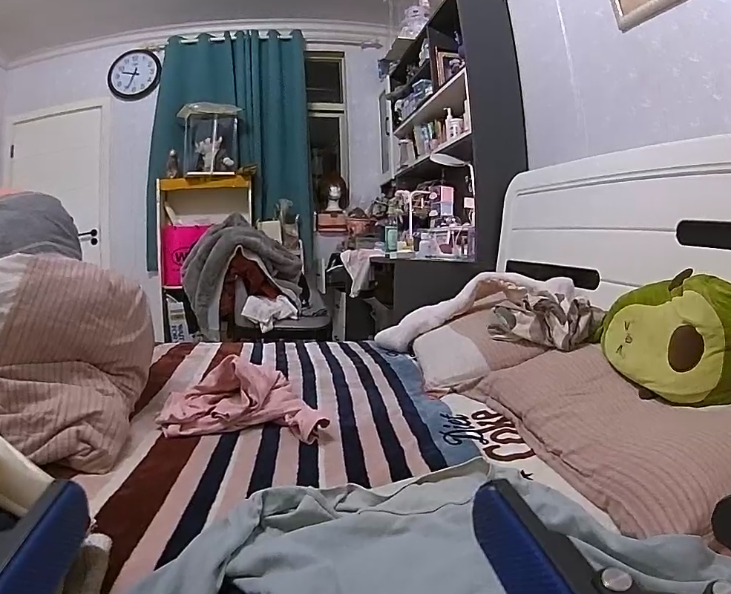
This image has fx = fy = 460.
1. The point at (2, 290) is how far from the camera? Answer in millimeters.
555 mm
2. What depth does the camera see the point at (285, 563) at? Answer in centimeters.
36.7 cm
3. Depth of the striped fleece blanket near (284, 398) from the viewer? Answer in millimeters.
863 mm
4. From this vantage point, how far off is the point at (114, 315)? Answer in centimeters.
73.1 cm
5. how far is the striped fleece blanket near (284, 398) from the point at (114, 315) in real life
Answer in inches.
14.3 in
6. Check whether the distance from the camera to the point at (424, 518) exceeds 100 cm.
no
